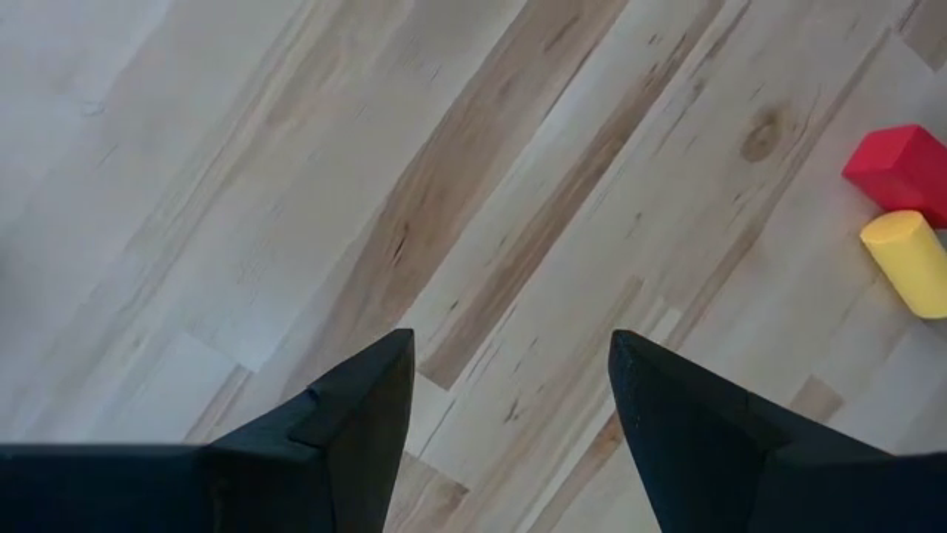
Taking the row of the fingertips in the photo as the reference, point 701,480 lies below it.
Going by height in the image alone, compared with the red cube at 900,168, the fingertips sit lower.
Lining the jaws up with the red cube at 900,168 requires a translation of 0.220m to the right and 0.020m up.
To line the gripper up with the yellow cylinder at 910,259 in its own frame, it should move 0.237m to the right and 0.031m down.
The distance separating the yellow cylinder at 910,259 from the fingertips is 0.288m.
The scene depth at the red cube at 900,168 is 0.258m.
